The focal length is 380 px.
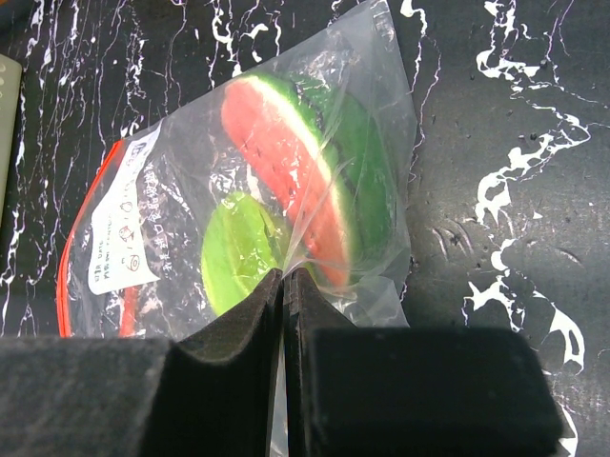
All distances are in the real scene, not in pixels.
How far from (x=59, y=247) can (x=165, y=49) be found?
0.214m

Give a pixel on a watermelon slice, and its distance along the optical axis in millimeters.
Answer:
(305, 175), 187 millimeters

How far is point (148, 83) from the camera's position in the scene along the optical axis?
32.4 cm

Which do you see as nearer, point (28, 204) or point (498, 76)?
point (498, 76)

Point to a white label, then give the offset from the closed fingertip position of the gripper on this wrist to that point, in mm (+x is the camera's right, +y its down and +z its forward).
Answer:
(125, 224), offset (-109, -22, 93)

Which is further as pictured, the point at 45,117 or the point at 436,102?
the point at 45,117

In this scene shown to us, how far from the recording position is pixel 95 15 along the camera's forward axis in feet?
1.212

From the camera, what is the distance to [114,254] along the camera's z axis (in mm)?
241

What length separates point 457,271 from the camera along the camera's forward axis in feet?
0.648

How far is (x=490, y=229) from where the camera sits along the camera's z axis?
0.192 meters

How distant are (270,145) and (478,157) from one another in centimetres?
11.1

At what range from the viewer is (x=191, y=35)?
30.5 cm

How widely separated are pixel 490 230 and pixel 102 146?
13.09 inches

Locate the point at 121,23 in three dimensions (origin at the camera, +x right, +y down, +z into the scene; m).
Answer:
(-0.173, -0.197, 0.349)

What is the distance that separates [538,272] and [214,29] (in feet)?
0.920

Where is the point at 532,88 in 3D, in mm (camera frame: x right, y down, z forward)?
(115, -73, 188)

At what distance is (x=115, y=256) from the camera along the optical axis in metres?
0.240

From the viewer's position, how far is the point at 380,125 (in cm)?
21.5

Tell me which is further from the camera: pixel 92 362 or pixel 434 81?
pixel 434 81
